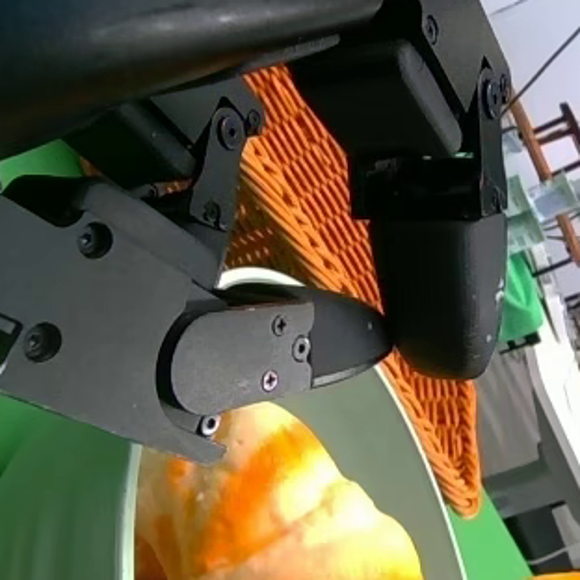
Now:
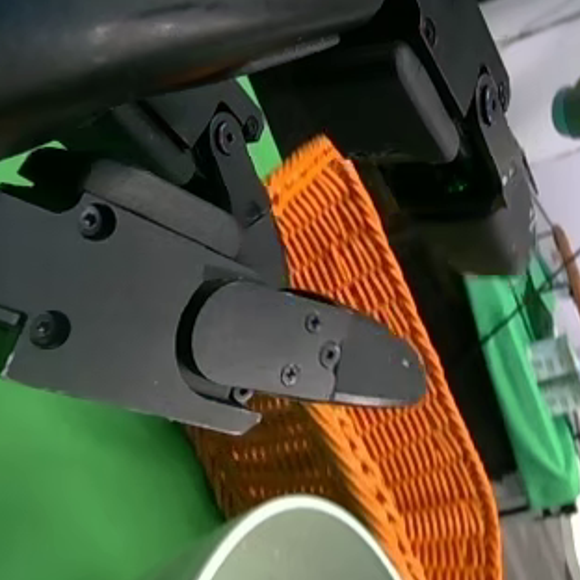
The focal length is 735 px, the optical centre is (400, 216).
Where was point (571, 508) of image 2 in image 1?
[534, 338]
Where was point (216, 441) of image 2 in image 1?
hidden
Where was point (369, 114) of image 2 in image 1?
on the gripper
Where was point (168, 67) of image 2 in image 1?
on the gripper
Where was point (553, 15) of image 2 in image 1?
out of view
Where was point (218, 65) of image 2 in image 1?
on the gripper
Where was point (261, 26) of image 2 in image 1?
on the gripper
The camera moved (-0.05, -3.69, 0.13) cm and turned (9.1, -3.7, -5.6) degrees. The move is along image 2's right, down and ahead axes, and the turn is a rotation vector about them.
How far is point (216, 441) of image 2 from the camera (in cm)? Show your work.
In image 1: hidden, so can't triangulate
Depth by eye ≈ 32.8 cm
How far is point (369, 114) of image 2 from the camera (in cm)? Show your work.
In image 1: it moves with the camera, so can't triangulate
Depth by eye ≈ 11.7 cm
